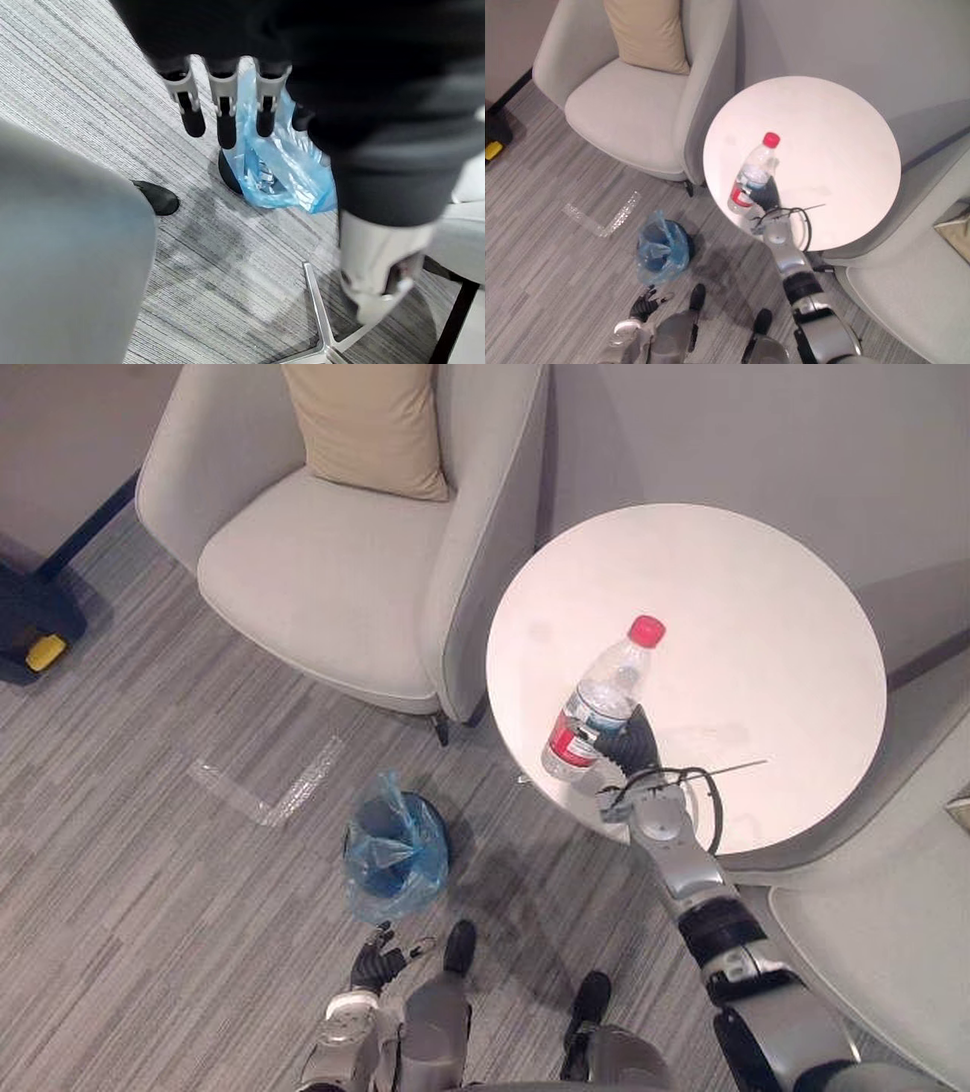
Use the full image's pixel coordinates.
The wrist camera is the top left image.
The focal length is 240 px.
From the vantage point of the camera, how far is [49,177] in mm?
121

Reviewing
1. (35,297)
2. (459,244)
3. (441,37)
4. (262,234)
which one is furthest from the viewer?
(262,234)

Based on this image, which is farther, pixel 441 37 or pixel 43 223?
pixel 43 223

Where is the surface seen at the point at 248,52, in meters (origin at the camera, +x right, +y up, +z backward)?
(0.002, 0.035, -0.066)

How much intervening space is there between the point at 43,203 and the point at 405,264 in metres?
0.15

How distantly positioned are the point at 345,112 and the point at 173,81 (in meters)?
0.09

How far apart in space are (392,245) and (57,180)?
147 mm

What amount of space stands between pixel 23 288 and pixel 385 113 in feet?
0.47

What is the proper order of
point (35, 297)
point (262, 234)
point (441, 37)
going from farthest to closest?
point (262, 234) > point (35, 297) > point (441, 37)

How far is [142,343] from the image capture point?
21.12 inches

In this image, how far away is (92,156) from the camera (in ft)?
1.72

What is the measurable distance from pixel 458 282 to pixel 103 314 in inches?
45.88

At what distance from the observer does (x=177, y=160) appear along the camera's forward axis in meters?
0.58

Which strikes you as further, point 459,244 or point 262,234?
point 262,234

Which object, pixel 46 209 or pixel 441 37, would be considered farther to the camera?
pixel 46 209

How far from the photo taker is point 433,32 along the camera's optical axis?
0.04 meters

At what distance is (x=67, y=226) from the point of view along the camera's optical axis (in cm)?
12.3

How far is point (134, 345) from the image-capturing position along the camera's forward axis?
531 millimetres

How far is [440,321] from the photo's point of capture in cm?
81.2

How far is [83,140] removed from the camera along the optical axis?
20.51 inches

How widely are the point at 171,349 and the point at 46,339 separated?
54.9 cm

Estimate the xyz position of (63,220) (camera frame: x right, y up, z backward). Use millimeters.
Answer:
(-88, -19, -122)

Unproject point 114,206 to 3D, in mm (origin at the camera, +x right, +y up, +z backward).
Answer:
(-82, -16, -158)
